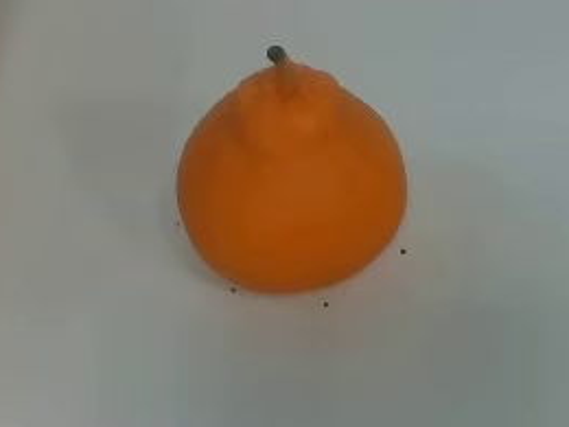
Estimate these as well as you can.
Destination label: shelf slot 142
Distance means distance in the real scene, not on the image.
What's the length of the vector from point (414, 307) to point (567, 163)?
101 millimetres
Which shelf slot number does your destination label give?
The label gives shelf slot 142.
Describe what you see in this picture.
A single orange citrus fruit with a short stem sits on a plain pale surface with a few small dark specks near it.
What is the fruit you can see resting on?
A plain pale surface
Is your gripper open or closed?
My gripper isn't in view
